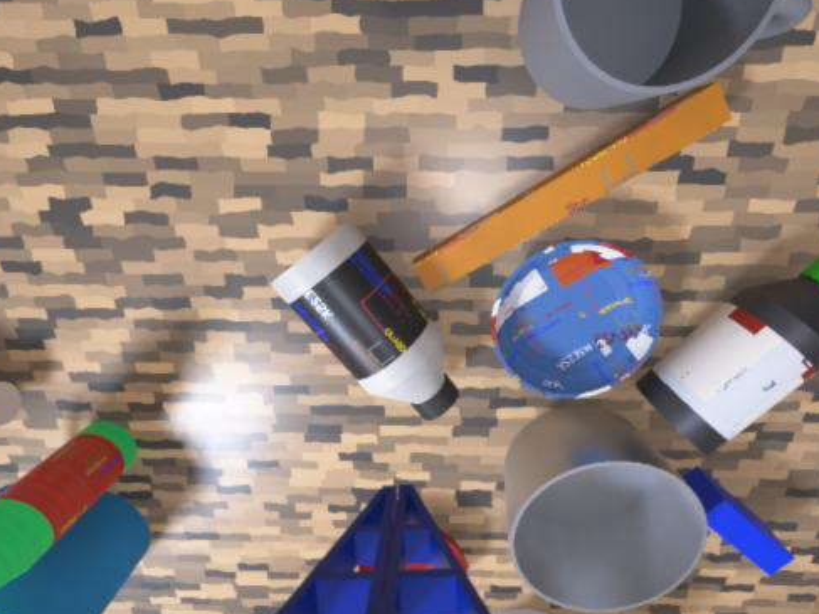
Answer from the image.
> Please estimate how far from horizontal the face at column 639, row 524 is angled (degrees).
approximately 84°
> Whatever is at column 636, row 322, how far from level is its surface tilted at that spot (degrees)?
approximately 50°
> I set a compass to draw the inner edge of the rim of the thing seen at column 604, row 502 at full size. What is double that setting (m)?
approximately 0.113 m
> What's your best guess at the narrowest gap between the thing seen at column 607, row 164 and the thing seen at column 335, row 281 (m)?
approximately 0.009 m
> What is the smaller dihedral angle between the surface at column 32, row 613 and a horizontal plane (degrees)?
approximately 90°
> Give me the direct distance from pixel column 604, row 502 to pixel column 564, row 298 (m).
approximately 0.170 m
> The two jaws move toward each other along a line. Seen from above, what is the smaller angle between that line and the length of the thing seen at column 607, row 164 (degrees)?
approximately 29°
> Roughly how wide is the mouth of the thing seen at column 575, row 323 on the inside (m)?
approximately 0.097 m
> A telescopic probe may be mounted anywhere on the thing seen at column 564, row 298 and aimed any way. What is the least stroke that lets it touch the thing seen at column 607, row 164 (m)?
approximately 0.010 m
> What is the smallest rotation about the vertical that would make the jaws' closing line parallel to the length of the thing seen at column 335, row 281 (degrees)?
approximately 55°
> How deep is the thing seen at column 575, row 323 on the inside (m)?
approximately 0.021 m
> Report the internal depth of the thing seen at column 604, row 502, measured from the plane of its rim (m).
approximately 0.065 m
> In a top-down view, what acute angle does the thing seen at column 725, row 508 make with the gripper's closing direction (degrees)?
approximately 42°
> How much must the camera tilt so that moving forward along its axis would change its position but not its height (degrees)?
approximately 71°
